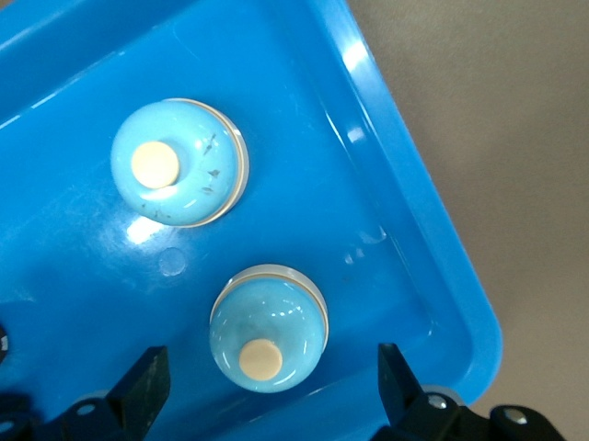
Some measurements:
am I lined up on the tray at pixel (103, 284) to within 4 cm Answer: no
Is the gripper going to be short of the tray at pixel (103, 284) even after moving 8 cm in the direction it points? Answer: no
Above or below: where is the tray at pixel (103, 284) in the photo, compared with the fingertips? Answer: above
